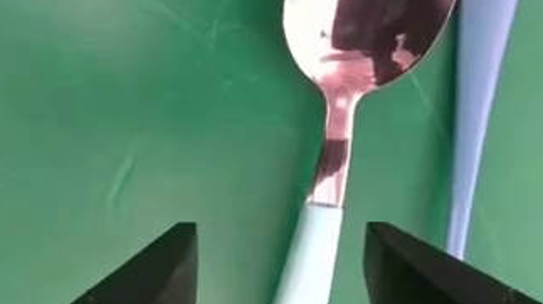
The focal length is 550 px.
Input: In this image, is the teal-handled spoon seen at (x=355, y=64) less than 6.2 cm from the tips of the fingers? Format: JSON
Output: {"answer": true}
